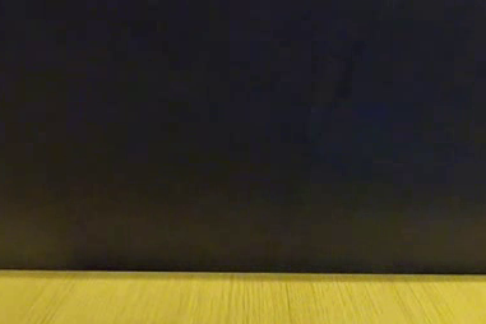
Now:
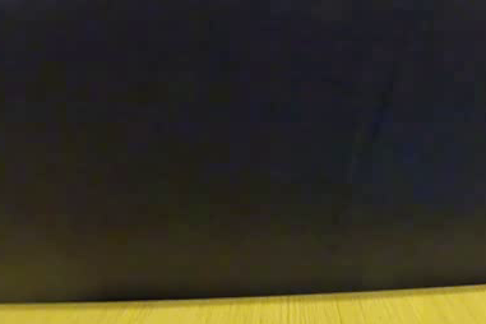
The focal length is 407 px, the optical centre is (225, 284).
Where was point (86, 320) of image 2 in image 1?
[11, 291]
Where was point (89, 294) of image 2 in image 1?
[17, 261]
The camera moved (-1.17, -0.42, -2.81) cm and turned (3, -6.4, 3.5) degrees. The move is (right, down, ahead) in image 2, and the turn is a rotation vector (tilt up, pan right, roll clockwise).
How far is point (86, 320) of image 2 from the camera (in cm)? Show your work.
Same point in image 1: (11, 291)
Lens distortion: too large to triangulate
Estimated depth ≈ 30.1 cm
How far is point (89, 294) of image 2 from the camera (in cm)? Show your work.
Same point in image 1: (17, 261)
Lens distortion: too large to triangulate
Estimated depth ≈ 30.5 cm
